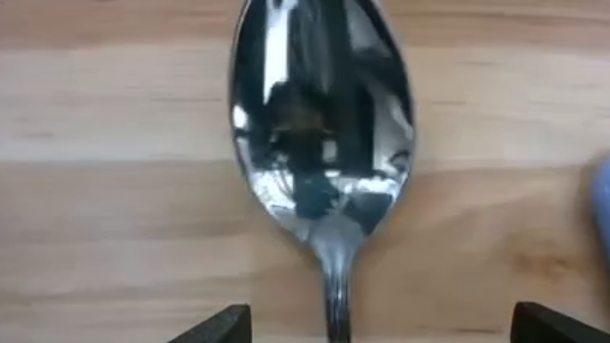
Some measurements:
gripper has to go left to reach the steel spoon at (x=322, y=127)?
=> yes
